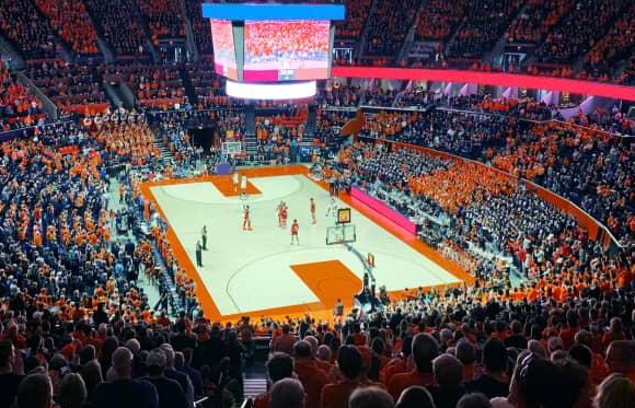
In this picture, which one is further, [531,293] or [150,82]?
[150,82]

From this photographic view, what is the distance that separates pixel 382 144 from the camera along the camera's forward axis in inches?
1628

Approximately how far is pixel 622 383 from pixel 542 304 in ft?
44.6

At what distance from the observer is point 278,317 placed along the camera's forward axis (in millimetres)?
21877

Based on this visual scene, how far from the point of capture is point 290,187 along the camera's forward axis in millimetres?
37904

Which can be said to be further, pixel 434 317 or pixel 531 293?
pixel 531 293

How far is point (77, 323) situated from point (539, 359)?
10.7 metres

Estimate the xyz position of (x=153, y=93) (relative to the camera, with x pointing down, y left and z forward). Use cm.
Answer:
(-686, 1015, 4478)

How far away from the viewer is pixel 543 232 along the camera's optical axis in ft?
86.7

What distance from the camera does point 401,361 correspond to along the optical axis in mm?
8457

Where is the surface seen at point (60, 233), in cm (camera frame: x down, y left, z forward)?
(101, 874, 2464)

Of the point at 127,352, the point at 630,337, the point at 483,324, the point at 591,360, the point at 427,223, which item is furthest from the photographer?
the point at 427,223

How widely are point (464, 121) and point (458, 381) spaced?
1432 inches

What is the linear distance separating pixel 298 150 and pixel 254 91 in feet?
32.3

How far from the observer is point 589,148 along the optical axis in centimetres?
3271

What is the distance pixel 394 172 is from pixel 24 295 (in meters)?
22.1

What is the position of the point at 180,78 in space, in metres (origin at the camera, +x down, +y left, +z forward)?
(-8.27, 9.03, 47.46)

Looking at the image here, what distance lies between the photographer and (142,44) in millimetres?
49225

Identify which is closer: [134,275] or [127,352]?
[127,352]

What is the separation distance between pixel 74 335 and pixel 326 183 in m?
27.4

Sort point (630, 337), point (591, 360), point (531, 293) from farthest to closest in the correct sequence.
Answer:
point (531, 293) → point (630, 337) → point (591, 360)

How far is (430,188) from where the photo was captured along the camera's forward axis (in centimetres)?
3261

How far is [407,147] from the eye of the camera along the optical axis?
132 feet
